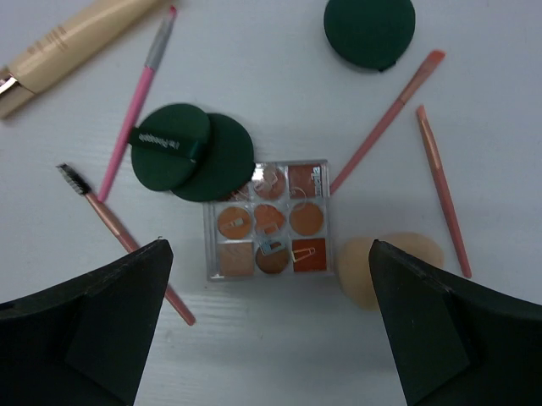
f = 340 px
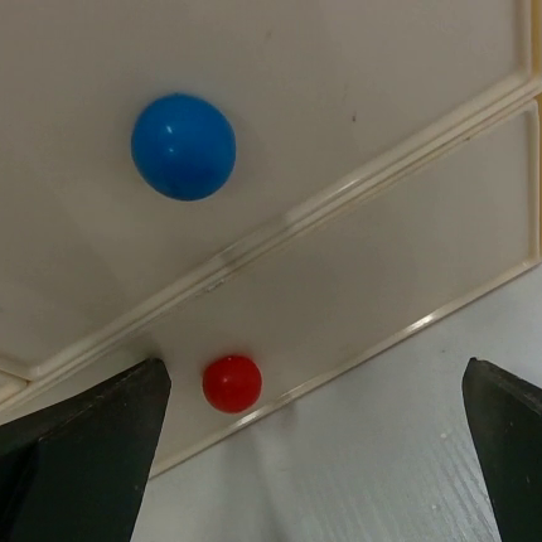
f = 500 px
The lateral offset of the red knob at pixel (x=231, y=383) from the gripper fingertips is 0.025 m left.
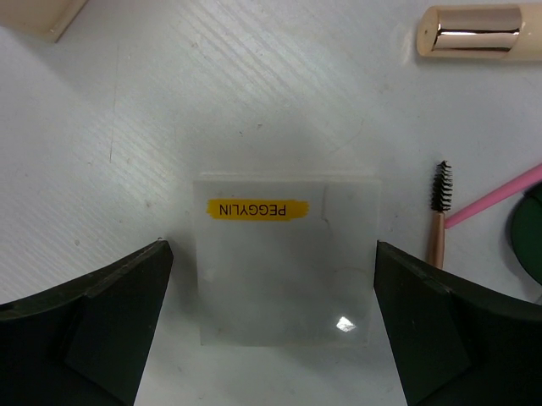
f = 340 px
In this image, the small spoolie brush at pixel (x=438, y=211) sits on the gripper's right.
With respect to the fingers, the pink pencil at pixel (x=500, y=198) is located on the right.
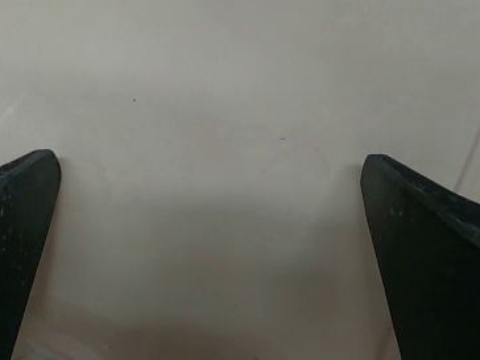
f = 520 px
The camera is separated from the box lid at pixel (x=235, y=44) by 0.161 m.
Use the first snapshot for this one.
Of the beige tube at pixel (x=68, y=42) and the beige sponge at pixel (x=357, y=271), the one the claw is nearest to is the beige sponge.
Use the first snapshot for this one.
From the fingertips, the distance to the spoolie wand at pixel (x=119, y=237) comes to 0.094 m.
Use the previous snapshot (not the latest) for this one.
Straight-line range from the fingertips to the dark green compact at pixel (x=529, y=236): 0.110 m.
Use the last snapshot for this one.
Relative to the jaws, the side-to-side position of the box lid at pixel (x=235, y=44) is 0.007 m right.
